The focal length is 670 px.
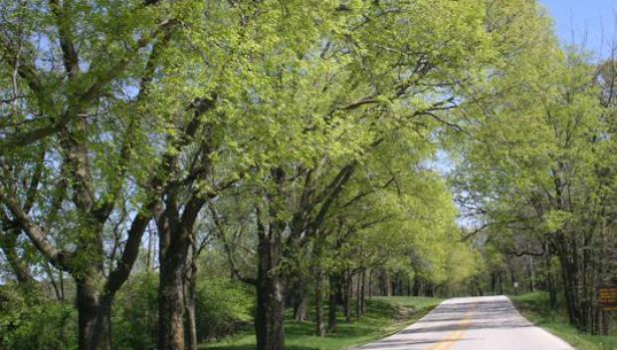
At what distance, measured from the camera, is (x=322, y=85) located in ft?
57.6

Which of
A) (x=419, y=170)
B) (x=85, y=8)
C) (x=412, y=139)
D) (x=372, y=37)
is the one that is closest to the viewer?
(x=85, y=8)

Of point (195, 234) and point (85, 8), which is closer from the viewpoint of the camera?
point (85, 8)

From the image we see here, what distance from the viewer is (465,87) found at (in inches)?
642

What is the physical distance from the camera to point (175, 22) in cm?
993

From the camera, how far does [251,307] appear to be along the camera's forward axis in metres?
35.9

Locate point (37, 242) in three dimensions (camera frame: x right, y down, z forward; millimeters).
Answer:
(-4255, 1062, 10508)

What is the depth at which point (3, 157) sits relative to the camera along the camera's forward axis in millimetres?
9625

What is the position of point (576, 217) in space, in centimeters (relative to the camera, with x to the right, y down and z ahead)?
(1090, 174, 2722)

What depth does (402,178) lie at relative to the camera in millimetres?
22859

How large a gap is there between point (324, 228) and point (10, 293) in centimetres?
1419

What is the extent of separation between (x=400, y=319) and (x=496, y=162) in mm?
37438

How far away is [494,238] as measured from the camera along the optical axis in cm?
3469

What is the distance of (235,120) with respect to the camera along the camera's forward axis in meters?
11.2

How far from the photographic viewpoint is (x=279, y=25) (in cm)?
1139

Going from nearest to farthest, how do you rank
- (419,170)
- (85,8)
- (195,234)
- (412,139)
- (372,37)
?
(85,8) → (372,37) → (412,139) → (419,170) → (195,234)

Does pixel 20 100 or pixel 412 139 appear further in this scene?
pixel 412 139

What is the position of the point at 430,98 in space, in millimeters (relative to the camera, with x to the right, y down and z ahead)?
(3340, -2099, 18344)

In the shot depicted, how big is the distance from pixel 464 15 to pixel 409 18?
1236 mm

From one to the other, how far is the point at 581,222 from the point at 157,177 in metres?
22.0

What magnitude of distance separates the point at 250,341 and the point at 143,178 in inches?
971

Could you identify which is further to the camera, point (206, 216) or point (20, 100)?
point (206, 216)

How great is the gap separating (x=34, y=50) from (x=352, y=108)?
7835mm
